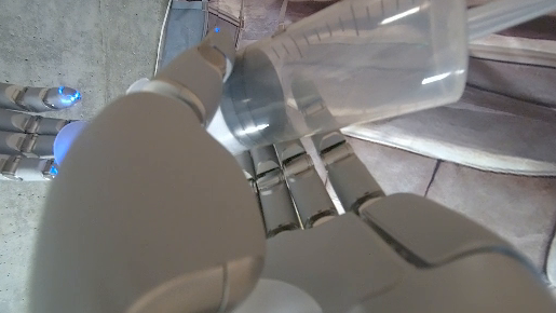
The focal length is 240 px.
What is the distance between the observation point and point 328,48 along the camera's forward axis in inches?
4.47

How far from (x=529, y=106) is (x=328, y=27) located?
47.8cm

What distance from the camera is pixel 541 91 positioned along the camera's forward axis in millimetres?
410

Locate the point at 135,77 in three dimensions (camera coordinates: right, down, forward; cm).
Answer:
(-50.3, -25.3, 84.0)

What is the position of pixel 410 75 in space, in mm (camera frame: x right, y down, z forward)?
(54, -30, 105)

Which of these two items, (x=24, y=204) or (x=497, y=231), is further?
(x=24, y=204)

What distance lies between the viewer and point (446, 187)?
446 millimetres

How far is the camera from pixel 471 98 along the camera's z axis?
43.0 centimetres

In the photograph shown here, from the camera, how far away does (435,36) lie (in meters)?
0.10

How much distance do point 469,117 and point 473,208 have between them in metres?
0.14

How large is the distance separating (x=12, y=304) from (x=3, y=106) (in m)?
0.91

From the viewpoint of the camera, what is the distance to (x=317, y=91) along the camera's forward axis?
0.12 m

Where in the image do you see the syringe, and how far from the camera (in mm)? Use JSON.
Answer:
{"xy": [356, 63], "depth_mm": 110}

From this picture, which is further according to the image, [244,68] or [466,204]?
[466,204]

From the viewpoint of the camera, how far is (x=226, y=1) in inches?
29.00

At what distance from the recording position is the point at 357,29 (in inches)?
4.28

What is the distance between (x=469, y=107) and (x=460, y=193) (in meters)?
0.14

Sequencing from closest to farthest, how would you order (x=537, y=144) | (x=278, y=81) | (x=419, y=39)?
1. (x=419, y=39)
2. (x=278, y=81)
3. (x=537, y=144)
